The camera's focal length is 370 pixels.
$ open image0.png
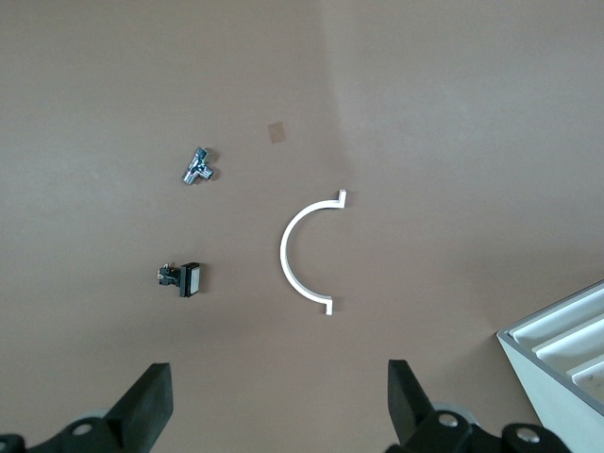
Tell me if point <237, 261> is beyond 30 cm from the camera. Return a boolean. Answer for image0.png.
True
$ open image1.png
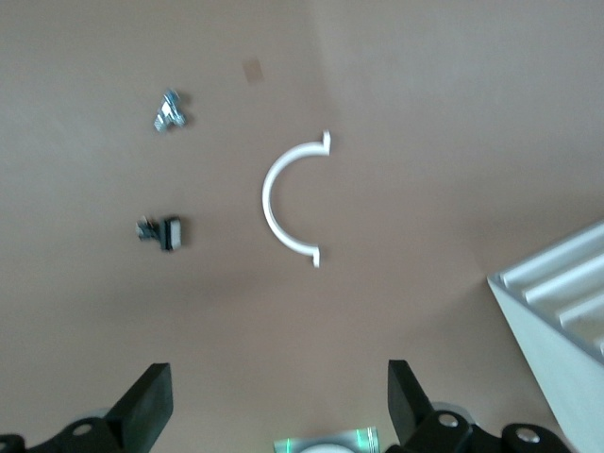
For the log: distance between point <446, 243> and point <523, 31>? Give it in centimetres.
31.7
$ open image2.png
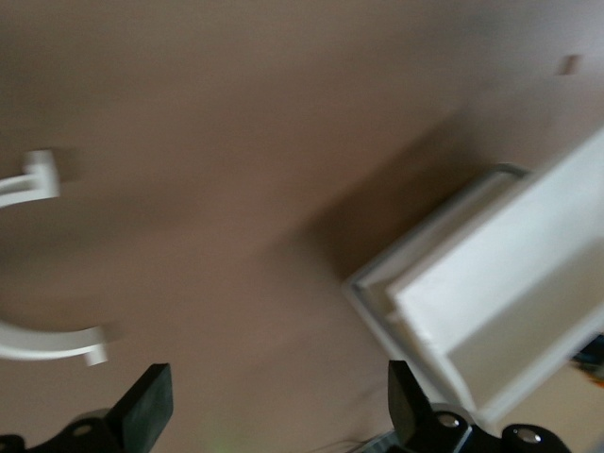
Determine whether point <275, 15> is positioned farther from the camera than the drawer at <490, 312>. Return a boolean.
False
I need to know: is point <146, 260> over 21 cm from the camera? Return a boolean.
True
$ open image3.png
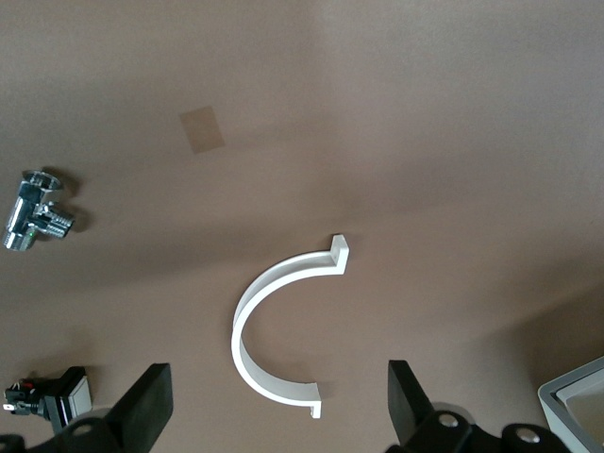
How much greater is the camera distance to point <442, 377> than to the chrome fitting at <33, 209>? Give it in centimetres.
16.1
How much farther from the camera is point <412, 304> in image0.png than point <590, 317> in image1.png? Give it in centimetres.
16.6
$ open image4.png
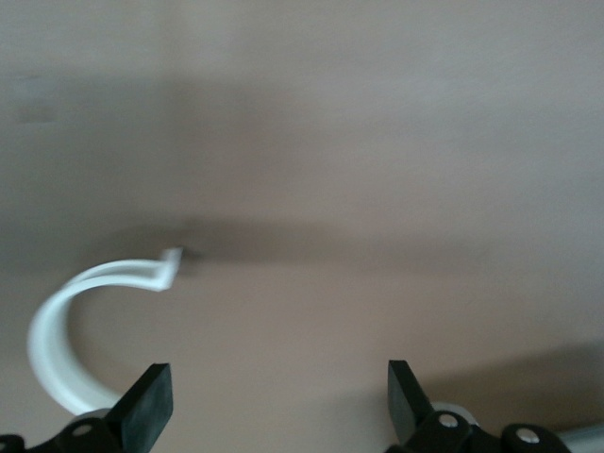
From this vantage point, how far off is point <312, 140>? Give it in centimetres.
26.4
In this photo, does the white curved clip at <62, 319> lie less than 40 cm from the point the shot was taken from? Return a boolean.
True
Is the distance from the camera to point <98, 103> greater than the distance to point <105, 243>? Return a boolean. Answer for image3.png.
False
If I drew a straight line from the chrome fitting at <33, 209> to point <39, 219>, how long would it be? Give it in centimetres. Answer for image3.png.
0.8
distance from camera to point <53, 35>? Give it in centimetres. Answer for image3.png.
22.5
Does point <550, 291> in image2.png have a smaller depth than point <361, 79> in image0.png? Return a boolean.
True
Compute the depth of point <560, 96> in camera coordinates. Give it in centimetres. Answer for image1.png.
52.7
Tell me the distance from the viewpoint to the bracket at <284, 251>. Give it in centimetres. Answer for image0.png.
57.0
